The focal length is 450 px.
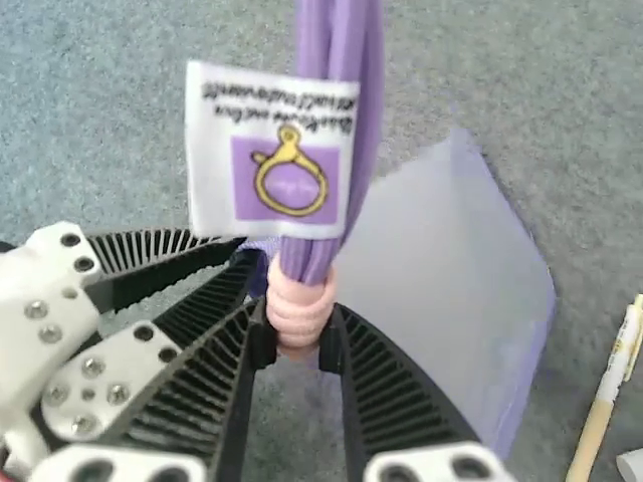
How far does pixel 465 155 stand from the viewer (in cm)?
36.9

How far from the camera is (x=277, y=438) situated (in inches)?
12.28

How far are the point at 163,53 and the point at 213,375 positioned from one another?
1.408 feet

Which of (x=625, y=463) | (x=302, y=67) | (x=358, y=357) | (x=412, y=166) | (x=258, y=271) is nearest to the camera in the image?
(x=302, y=67)

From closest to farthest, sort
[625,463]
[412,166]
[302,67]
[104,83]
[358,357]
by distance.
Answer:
[302,67], [358,357], [625,463], [412,166], [104,83]

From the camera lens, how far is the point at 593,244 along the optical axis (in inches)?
13.07

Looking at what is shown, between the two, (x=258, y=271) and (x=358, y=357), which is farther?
(x=258, y=271)

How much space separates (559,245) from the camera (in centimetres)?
33.4

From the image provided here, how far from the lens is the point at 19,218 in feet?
1.302

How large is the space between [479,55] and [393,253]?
7.85 inches

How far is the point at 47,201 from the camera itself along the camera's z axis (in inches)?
15.73

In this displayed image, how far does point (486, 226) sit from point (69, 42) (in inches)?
17.52

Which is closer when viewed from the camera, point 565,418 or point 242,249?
point 242,249

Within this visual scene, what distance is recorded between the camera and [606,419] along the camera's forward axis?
288 mm

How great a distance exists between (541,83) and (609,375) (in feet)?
0.777

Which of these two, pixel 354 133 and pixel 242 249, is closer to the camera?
pixel 354 133

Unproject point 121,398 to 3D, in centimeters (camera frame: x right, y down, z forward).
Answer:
(-5.8, 4.4, 12.7)

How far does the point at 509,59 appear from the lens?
0.396m

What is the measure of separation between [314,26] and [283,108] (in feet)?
0.048

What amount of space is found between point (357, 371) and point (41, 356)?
0.086 metres

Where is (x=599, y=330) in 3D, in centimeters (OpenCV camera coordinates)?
(18.3, 6.1, 31.1)

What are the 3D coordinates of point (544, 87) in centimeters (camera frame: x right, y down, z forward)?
(17.9, -12.9, 38.2)

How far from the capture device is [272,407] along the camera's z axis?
319 millimetres
